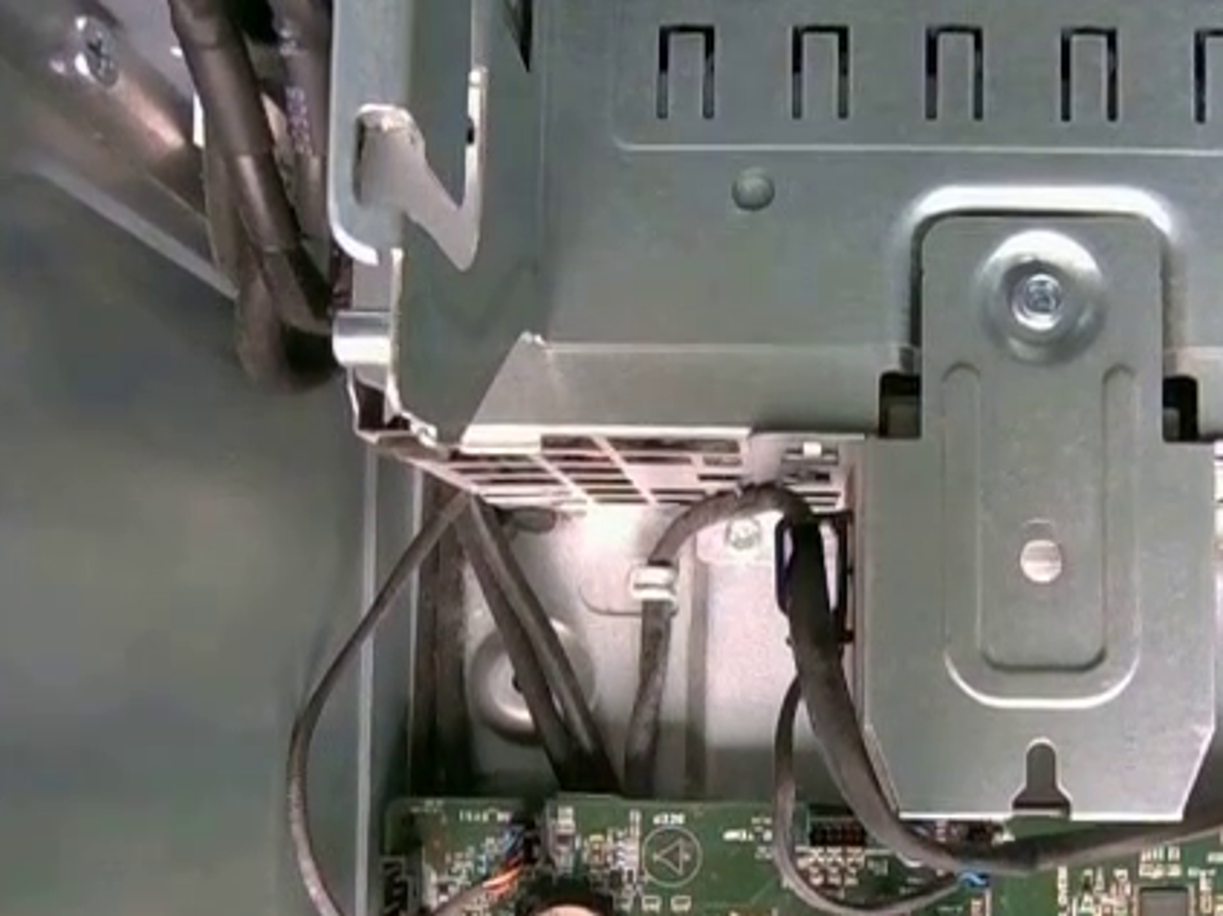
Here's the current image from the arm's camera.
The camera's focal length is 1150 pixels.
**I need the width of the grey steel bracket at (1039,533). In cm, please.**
approximately 4.9 cm

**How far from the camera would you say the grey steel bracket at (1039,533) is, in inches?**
approximately 6.2 in

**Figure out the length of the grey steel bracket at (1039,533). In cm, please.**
approximately 8.1 cm

